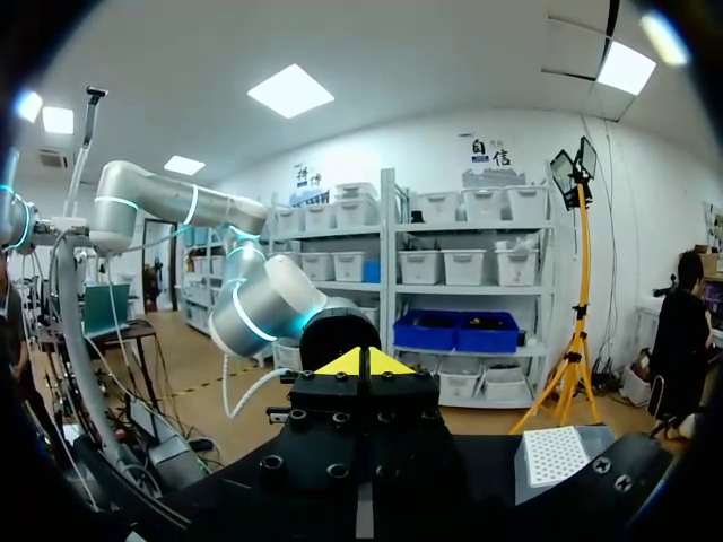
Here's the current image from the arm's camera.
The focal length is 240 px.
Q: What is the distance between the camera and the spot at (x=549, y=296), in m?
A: 1.48 m.
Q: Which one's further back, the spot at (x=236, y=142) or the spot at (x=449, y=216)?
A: The spot at (x=236, y=142).
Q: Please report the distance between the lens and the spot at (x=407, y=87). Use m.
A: 1.66 m.
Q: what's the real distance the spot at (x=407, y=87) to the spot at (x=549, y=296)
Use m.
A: 2.13 m.
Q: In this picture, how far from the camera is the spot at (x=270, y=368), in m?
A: 2.17 m.
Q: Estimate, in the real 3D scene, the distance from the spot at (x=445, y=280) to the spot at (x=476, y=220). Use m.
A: 0.47 m.
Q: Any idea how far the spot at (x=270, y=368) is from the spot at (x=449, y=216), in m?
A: 2.20 m.
